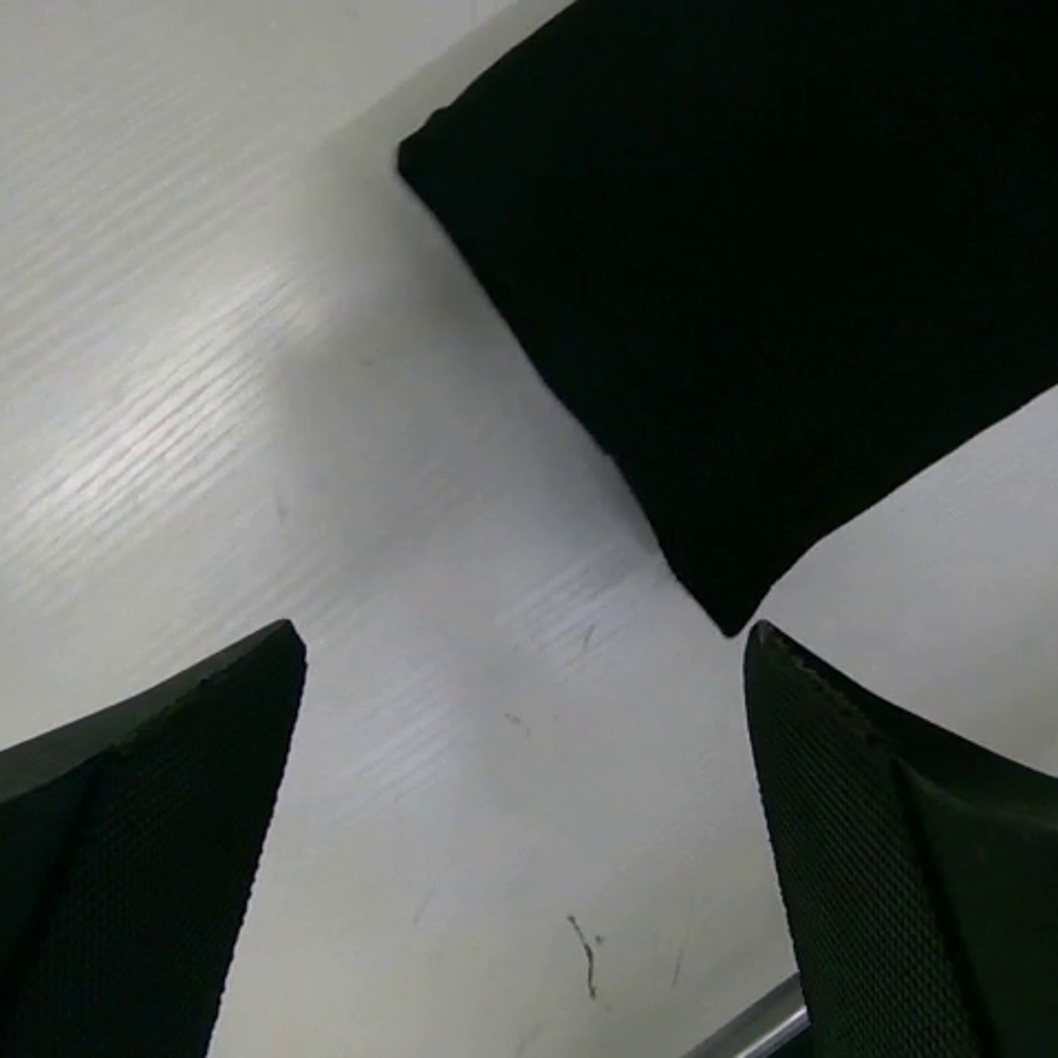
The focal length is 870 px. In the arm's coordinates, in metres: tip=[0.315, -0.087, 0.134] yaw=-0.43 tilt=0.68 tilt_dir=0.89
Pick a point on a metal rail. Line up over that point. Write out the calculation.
Metal rail: pixel (776, 1019)
Spot straight below the gripper: (458, 502)
Offset right in the picture ≈ 0.126 m
Offset up in the picture ≈ -0.219 m
Picture right, in the arm's axes = (cos(yaw), sin(yaw)) = (cos(-0.43), sin(-0.43)) = (0.909, -0.417)
Picture up, in the arm's axes = (-sin(yaw), cos(yaw)) = (0.417, 0.909)
Move = offset right × picture right + offset up × picture up = 0.126 × (0.909, -0.417) + (-0.219) × (0.417, 0.909) = (0.023, -0.252) m
Target = tip + move = (0.315, -0.087) + (0.023, -0.252) = (0.338, -0.339) m
Distance to move = √(0.023² + (-0.252)²) = 0.253 m
Already lined up (within 0.02 m)? 0.253 ≥ 0.02, so no
